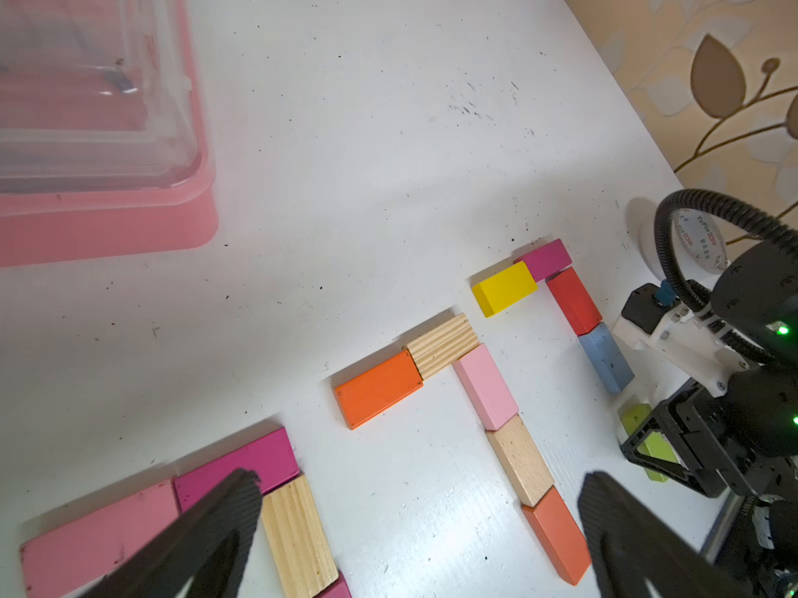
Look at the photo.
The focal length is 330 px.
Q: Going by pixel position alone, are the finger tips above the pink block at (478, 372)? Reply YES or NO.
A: NO.
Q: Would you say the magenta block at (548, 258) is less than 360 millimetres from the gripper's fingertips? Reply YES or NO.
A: YES.
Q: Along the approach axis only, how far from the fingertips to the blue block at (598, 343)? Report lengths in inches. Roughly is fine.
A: 8 inches more.
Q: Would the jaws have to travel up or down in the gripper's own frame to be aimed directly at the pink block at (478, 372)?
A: Shift down.
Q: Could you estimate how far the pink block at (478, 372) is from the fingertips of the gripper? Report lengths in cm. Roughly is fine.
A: Around 18 centimetres, I'd say.
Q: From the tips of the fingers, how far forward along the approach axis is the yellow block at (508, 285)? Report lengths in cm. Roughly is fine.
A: 22 centimetres in the pointing direction.
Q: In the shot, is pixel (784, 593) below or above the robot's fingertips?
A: Pixel (784, 593) appears below the robot's fingertips in the shot.
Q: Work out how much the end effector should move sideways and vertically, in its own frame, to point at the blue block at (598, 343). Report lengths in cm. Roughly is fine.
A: Move 18 centimetres to the right and 10 centimetres down.
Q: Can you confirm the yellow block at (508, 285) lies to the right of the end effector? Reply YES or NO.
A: YES.
